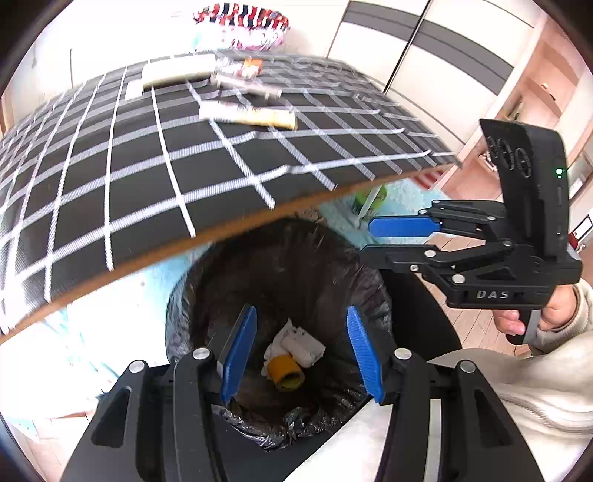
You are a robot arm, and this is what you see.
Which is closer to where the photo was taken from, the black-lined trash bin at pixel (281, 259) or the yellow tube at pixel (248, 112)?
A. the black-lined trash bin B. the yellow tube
B
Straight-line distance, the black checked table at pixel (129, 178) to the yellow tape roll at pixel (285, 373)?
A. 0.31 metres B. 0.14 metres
A
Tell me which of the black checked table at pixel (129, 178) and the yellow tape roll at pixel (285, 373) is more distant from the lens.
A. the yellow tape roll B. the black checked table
A
